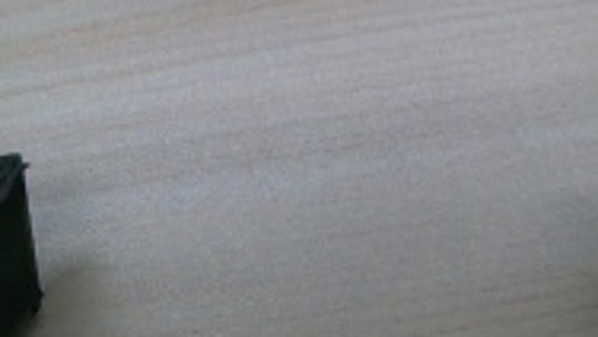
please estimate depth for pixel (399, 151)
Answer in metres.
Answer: Approximately 0.112 m
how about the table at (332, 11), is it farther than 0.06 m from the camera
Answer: Yes
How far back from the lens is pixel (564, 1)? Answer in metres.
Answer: Approximately 0.125 m
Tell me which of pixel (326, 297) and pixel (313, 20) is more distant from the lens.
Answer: Pixel (313, 20)
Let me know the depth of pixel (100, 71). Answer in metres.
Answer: Approximately 0.118 m
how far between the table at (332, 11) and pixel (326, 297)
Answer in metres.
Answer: Approximately 0.052 m
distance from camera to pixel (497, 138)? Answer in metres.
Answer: Approximately 0.114 m
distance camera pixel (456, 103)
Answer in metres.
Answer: Approximately 0.116 m
